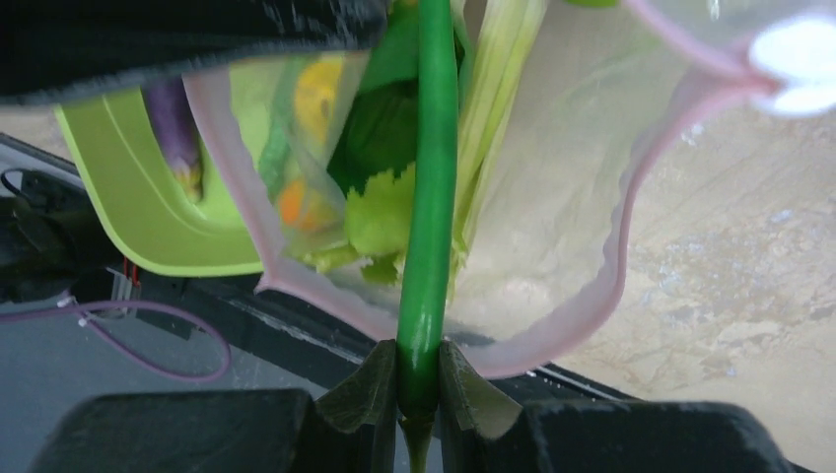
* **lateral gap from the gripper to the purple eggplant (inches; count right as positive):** -8.8
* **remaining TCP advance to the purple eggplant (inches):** 11.1
